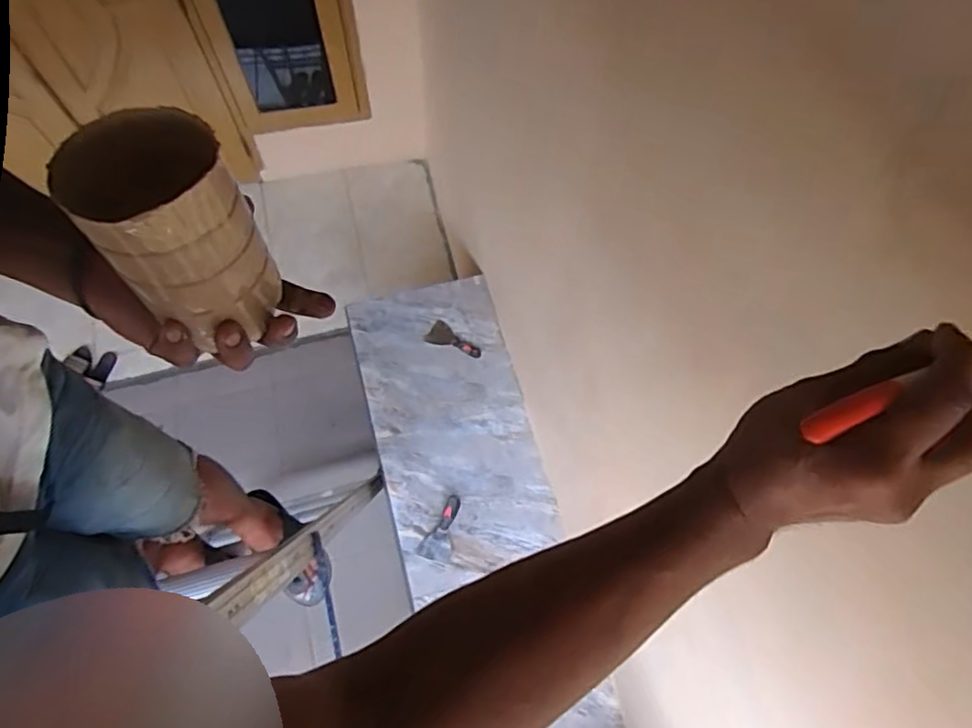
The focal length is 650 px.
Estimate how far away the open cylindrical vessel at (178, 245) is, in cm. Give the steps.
Endpoints: (79, 128), (263, 336)
True size ≈ 16.5 cm
Size in the image = √((263 - 79)² + (336 - 128)²) = 278 px
Depth = focal length · true size / size in the image = 650 · 16.5 / 278 = 38.6 cm
